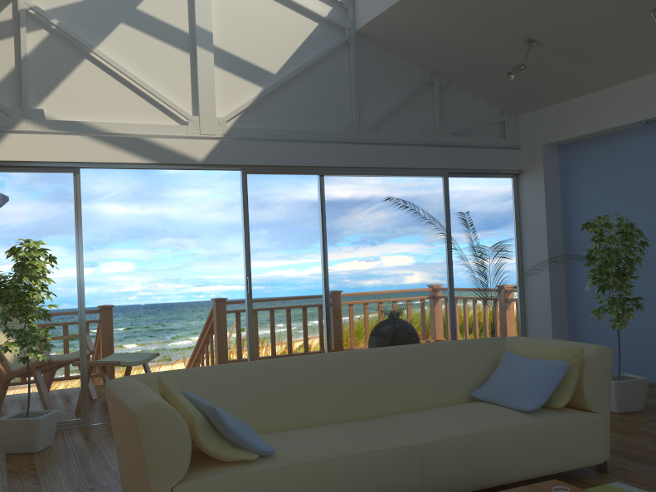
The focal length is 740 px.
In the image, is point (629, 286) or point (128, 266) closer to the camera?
point (629, 286)

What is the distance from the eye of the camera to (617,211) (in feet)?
21.3

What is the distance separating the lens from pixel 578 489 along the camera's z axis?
283cm

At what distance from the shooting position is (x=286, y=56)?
6.47 metres

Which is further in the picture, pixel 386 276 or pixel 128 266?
pixel 128 266

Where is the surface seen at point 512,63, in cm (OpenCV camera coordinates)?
(161, -160, 638)

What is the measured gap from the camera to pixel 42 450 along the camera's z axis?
194 inches

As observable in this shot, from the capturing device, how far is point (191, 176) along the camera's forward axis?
41.5 ft

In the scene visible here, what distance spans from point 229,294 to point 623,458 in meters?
9.35

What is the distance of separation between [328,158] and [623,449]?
136 inches

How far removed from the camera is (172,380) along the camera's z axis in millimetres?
3559

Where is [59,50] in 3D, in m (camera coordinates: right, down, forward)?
(-2.06, -1.50, 5.72)

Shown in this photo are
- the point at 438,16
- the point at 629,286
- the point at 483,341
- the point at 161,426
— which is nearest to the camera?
the point at 161,426

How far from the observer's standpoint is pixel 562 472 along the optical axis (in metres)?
3.78

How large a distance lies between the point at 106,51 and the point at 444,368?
12.2 ft

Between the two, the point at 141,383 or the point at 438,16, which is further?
the point at 438,16

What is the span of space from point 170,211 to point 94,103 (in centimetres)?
681

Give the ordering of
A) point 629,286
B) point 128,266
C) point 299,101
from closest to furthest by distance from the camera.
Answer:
point 629,286 < point 299,101 < point 128,266

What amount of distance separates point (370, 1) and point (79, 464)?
4367 millimetres

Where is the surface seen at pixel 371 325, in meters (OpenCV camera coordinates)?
(0.39, 0.72, 6.66)

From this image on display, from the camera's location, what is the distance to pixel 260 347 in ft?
20.4

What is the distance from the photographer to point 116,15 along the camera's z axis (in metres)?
5.90

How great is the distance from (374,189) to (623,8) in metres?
2.59
